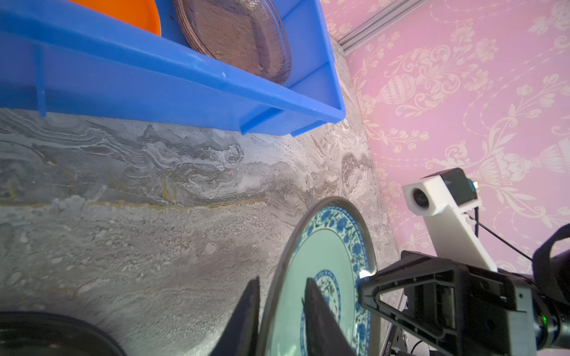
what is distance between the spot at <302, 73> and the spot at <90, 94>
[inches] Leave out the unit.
9.2
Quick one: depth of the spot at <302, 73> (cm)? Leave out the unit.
28.0
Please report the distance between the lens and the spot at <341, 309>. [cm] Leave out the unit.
15.7
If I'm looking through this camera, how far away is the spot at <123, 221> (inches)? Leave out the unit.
5.7
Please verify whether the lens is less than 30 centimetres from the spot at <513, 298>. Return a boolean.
True
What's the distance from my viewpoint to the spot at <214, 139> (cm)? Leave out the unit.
21.9
